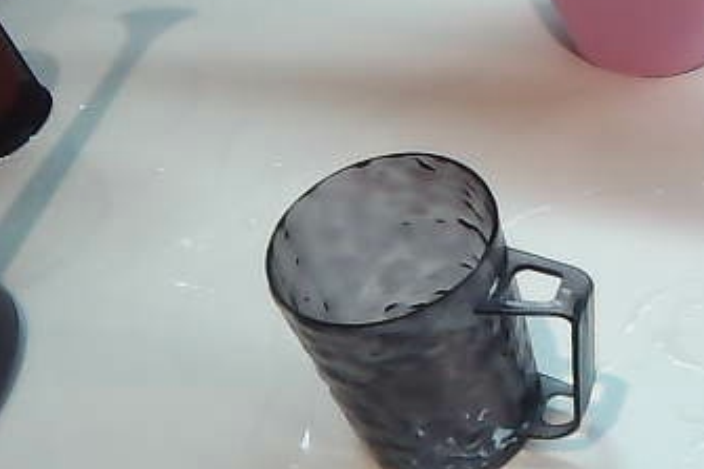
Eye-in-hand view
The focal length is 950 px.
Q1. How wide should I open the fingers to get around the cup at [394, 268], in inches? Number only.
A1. 3.0

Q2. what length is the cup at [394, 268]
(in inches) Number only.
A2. 4.5

